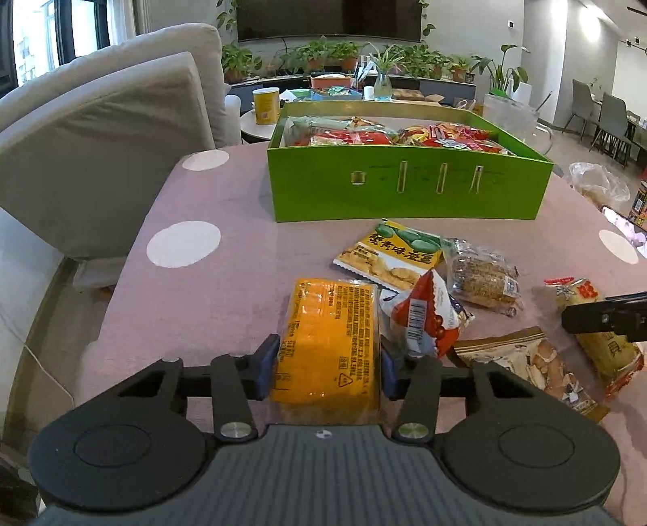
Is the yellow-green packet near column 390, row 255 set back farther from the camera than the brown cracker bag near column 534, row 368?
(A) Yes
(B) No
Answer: A
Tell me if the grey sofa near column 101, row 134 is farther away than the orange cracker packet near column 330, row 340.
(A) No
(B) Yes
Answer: B
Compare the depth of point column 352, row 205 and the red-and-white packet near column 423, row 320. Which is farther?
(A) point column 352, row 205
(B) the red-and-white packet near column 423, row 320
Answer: A
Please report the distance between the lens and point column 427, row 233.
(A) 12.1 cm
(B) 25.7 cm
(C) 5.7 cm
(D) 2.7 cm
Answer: B
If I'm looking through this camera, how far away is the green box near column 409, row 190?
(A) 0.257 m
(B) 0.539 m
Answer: A
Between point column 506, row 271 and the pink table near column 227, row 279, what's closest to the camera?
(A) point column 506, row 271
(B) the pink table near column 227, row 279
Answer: A
